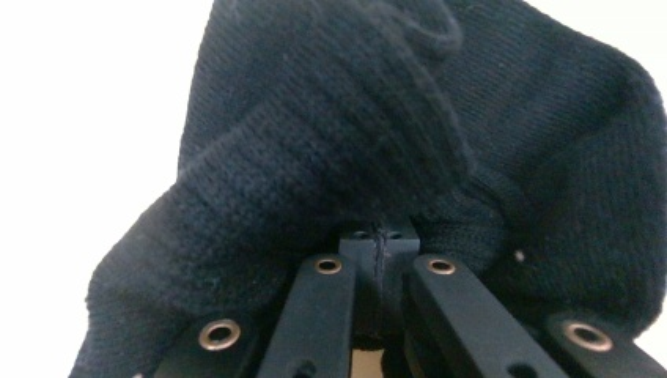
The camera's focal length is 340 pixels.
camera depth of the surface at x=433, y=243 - 90 mm
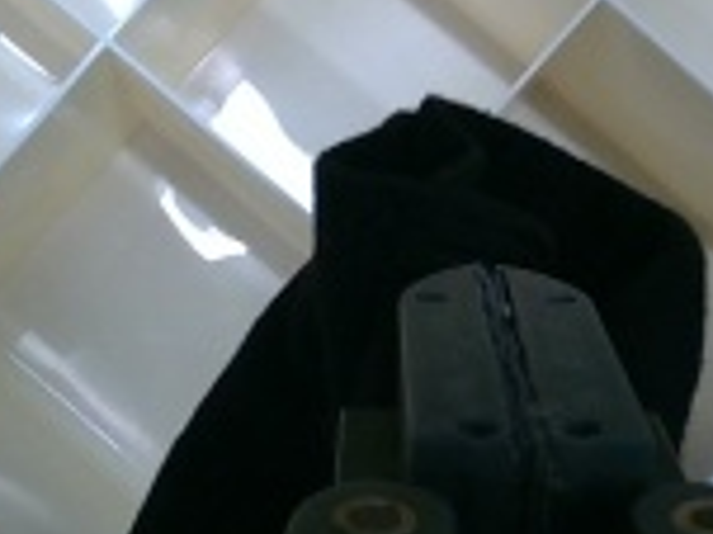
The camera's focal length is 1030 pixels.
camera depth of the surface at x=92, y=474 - 212 mm
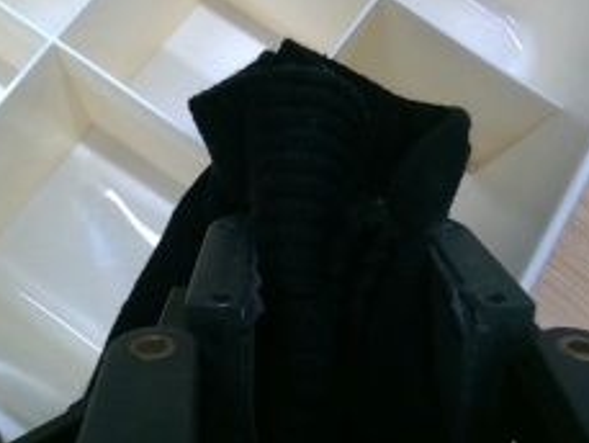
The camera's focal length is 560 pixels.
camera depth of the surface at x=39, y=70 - 136 mm
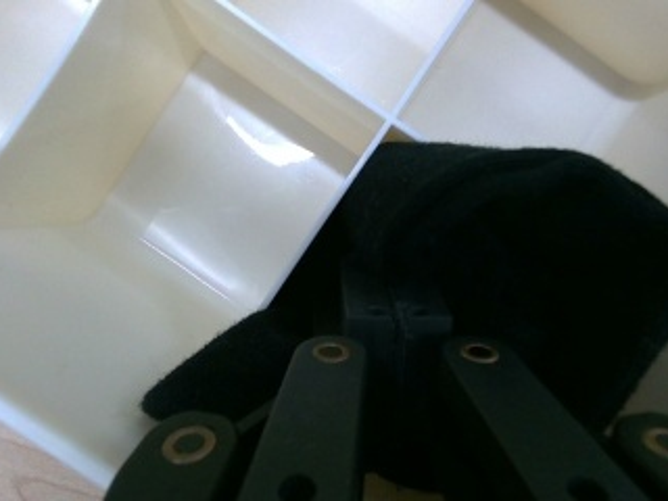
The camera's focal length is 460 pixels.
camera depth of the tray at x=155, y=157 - 131 mm
